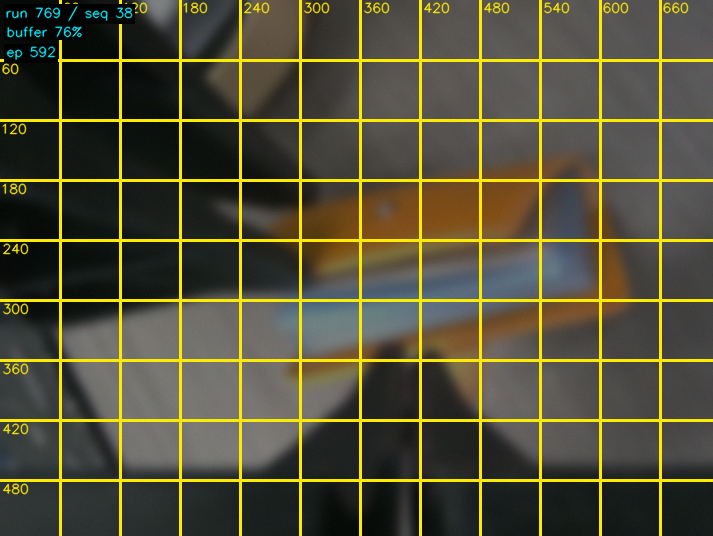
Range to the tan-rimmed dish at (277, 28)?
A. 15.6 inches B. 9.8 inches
B

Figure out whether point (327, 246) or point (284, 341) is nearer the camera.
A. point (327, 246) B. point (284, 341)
A

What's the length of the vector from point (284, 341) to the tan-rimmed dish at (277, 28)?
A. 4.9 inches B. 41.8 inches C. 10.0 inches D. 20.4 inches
A

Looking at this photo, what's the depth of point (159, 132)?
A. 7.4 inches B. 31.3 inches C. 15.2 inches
A

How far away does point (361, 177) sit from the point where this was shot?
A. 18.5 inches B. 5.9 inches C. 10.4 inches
C

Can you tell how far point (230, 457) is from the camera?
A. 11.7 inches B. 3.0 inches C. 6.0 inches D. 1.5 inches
A

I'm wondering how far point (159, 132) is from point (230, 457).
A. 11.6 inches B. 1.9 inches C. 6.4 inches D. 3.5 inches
C

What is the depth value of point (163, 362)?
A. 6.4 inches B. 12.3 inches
B

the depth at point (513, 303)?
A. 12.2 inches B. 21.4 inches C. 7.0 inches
C

